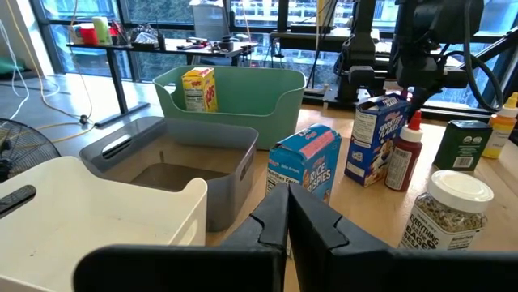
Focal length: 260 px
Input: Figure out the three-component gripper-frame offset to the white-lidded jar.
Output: It's 145 millimetres right, 77 millimetres down and 88 millimetres forward.
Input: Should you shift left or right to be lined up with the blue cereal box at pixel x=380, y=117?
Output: The blue cereal box at pixel x=380, y=117? right.
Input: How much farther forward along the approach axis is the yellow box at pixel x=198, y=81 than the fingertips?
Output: Looks like 398 millimetres.
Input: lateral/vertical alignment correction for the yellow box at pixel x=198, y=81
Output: 127 millimetres left and 7 millimetres up.
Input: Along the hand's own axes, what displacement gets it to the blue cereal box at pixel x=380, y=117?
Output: The hand-frame displacement from the fingertips to the blue cereal box at pixel x=380, y=117 is 148 millimetres right, 24 millimetres down and 245 millimetres forward.
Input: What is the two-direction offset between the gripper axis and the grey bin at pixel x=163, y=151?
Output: To center the grey bin at pixel x=163, y=151 on the tool axis, the gripper moves 177 millimetres left and 99 millimetres down.
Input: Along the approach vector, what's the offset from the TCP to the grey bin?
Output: 315 millimetres.
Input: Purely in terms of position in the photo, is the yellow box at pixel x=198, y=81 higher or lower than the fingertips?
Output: In the photo, the yellow box at pixel x=198, y=81 appears higher than the fingertips.
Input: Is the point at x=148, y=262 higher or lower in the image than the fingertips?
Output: In the image, the point at x=148, y=262 appears lower than the fingertips.
